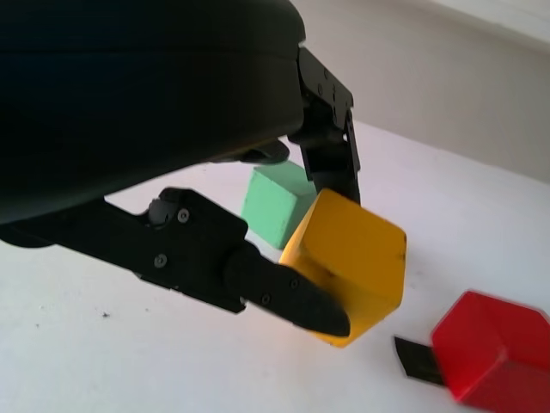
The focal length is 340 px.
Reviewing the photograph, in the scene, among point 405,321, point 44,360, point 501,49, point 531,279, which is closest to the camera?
point 44,360

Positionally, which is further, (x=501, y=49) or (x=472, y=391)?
(x=501, y=49)

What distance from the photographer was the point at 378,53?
0.525m

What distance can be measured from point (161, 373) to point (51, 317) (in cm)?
6.1

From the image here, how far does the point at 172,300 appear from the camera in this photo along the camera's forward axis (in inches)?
7.36

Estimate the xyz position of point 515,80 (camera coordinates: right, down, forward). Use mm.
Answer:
(376, -192, 522)

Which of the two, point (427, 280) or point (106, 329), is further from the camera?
point (427, 280)

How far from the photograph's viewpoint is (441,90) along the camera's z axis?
54.3cm

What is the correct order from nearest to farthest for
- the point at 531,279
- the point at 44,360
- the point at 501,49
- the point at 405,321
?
the point at 44,360, the point at 405,321, the point at 531,279, the point at 501,49

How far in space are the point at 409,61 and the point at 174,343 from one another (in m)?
0.532

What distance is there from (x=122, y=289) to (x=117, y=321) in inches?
0.80

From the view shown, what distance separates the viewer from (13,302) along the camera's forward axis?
16.2 cm

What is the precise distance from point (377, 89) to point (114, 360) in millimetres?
535

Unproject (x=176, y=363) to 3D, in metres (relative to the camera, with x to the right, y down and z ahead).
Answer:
(-0.046, 0.076, 0.159)

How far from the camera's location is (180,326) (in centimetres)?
17.6

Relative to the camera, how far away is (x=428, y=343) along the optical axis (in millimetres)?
212

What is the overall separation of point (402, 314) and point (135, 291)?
0.171 m

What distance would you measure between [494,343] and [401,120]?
0.470 m

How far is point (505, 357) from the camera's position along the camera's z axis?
6.18 inches

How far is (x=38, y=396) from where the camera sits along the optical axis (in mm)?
133

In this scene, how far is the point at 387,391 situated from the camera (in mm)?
180

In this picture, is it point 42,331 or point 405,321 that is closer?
point 42,331

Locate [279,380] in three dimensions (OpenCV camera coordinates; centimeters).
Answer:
(0.3, 8.8, 16.6)
